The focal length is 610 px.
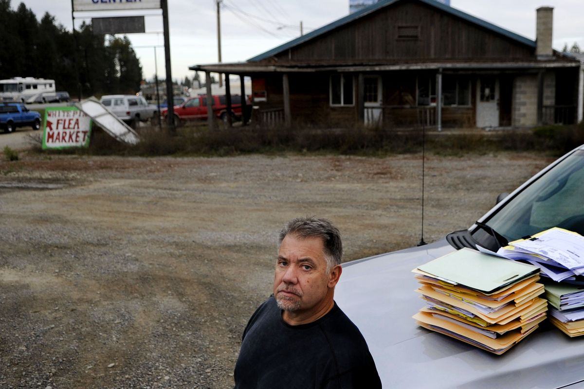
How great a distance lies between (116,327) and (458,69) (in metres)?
23.4

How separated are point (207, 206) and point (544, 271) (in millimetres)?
9017

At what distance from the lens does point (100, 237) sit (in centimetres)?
891

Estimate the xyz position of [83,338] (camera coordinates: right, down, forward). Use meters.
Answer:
(-1.80, 1.24, 5.28)

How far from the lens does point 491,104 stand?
26875 mm

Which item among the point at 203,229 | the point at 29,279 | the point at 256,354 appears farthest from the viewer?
the point at 203,229

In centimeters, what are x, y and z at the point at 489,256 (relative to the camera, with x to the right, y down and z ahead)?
(94, 30, 291)

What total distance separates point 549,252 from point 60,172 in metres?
15.6

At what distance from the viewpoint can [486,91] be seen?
88.3 ft

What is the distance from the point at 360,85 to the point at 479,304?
2328 cm

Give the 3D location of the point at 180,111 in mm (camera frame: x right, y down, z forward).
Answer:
(-6164, -4580, 33781)

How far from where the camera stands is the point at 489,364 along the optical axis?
2.38m

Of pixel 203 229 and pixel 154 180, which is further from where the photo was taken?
pixel 154 180

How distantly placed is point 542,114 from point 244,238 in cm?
2055

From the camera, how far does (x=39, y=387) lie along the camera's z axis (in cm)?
445

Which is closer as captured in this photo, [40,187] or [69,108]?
[40,187]

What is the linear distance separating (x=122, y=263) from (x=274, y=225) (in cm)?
274

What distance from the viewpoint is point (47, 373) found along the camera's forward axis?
4660mm

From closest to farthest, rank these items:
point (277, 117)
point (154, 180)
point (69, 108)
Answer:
point (154, 180) → point (69, 108) → point (277, 117)

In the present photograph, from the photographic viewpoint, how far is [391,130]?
21.0 meters

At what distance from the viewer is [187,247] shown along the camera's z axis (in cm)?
826

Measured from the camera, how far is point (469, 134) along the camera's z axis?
2108 cm
